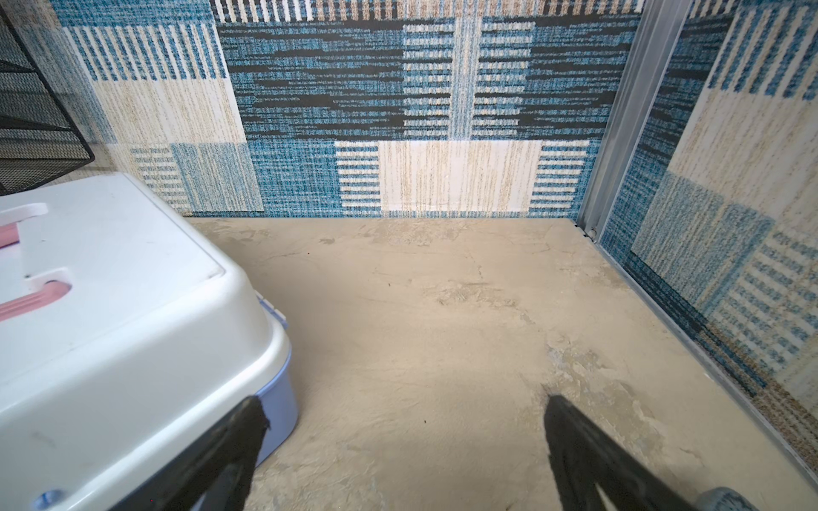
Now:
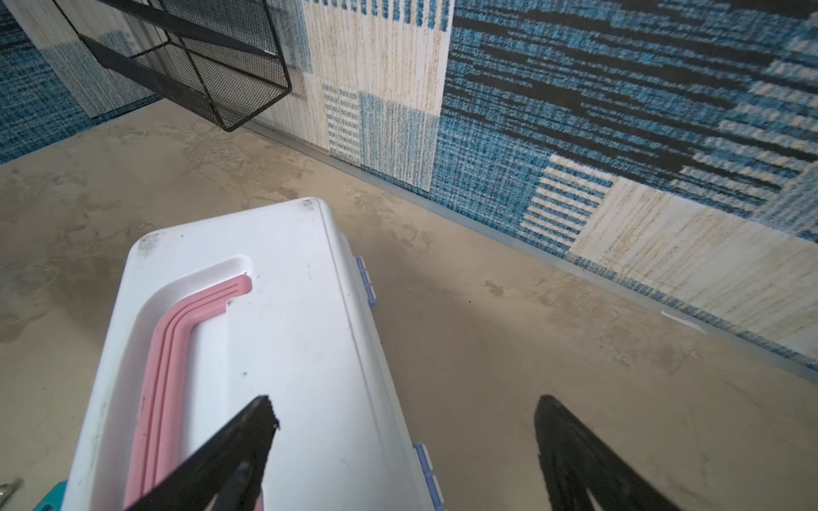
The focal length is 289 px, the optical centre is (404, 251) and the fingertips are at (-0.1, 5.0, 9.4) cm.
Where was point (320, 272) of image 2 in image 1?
[125, 195]
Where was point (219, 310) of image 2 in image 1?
[8, 238]
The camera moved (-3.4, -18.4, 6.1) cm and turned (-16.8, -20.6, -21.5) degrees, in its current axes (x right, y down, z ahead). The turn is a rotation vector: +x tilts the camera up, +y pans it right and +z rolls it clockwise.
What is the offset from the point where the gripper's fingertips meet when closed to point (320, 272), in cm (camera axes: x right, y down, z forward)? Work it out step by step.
Same point in image 1: (125, 195)
Lens distortion: small
Corrected for the turn = (125, 195) rotated by (16.8, 20.6, 21.5) degrees = (302, 49)
Parallax in y = 49 - 272 = -223 px
Pixels from centre = 49 - 251 = -202 px
Depth = (focal length * move down - pixels from centre * move ahead) / parallax = (289 * (-18.4) - (-202) * 6.1) / (-223) = (-5317.6 - (-1232.2)) / (-223) = -4085.4 / (-223) = 18.3 cm
Right of the camera = (x - centre x) * depth / focal length = (320 - 404) * 18.3 / 289 = -5.3 cm
Down from the camera = (y - centre y) * depth / focal length = (272 - 251) * 18.3 / 289 = 1.3 cm
From the fingertips = (right, down, depth) - fingertips = (-5.3, 1.3, 18.3) - (-0.1, 5.0, 9.4) = (-5.2, -3.7, 8.9) cm
Between the fingers? no
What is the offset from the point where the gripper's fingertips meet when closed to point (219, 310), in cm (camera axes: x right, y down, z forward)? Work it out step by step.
Same point in image 1: (8, 238)
Lens distortion: small
Corrected for the turn = (8, 238) rotated by (16.8, 20.6, 21.5) degrees = (225, 68)
Parallax in y = 68 - 310 = -242 px
Pixels from centre = 68 - 251 = -183 px
Depth = (focal length * move down - pixels from centre * move ahead) / parallax = (289 * (-18.4) - (-183) * 6.1) / (-242) = (-5317.6 - (-1116.3)) / (-242) = -4201.3 / (-242) = 17.4 cm
Right of the camera ≈ -11.2 cm
Down from the camera ≈ 3.3 cm
From the fingertips = (right, down, depth) - fingertips = (-11.2, 3.3, 17.4) - (-0.1, 5.0, 9.4) = (-11.1, -1.7, 8.0) cm
Between the fingers? no
